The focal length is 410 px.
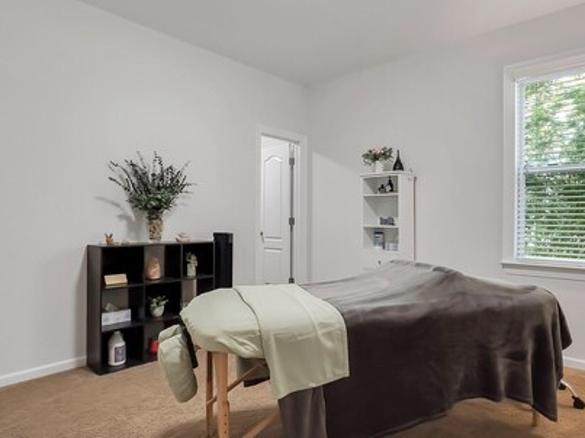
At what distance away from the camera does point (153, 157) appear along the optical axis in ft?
11.9

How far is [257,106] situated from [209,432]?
10.9ft

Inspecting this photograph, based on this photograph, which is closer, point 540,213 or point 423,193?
point 540,213

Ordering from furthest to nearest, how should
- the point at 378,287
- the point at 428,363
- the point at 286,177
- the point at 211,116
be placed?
the point at 286,177
the point at 211,116
the point at 378,287
the point at 428,363

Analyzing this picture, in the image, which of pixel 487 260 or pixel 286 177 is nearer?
pixel 487 260

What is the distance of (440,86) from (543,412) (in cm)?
287

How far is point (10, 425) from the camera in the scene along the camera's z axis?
2.31 meters

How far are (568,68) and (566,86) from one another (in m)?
0.13

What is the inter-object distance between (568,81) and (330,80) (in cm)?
247

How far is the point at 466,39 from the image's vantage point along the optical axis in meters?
3.56

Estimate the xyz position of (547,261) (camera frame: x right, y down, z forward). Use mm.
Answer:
(2046, 343, 3090)

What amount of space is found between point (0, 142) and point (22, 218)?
0.51 m

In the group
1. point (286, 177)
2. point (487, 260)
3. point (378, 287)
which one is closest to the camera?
point (378, 287)

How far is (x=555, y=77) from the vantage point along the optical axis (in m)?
3.09

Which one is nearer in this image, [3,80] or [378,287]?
[378,287]

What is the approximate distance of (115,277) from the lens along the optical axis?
3156mm

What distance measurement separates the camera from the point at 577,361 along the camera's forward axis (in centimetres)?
293

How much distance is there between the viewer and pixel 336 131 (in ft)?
15.3

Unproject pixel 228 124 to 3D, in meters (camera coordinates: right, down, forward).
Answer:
(-0.63, -0.96, 4.21)

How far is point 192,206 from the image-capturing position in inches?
153

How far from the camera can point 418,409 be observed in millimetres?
1736

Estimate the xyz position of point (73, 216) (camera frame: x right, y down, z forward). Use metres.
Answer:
(-1.63, -0.01, 3.19)

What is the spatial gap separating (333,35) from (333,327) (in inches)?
114
